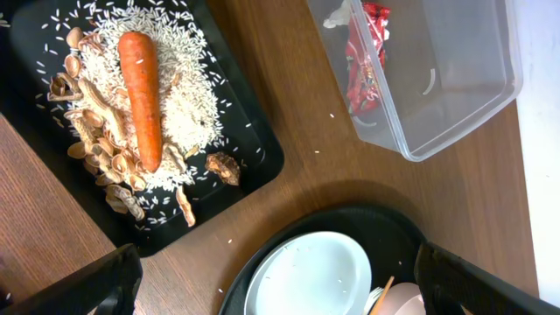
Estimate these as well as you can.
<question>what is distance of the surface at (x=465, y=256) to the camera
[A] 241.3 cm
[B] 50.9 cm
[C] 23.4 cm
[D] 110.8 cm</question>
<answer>[B] 50.9 cm</answer>
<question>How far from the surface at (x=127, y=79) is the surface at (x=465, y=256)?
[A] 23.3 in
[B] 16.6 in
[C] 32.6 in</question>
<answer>[A] 23.3 in</answer>
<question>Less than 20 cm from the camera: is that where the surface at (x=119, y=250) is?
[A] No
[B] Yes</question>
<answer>[B] Yes</answer>
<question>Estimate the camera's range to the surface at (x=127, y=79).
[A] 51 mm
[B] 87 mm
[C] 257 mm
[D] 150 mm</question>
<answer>[C] 257 mm</answer>
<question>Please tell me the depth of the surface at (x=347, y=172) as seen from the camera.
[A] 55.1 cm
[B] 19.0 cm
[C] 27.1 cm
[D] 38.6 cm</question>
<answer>[D] 38.6 cm</answer>
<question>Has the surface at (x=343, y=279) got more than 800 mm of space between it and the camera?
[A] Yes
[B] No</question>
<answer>[B] No</answer>
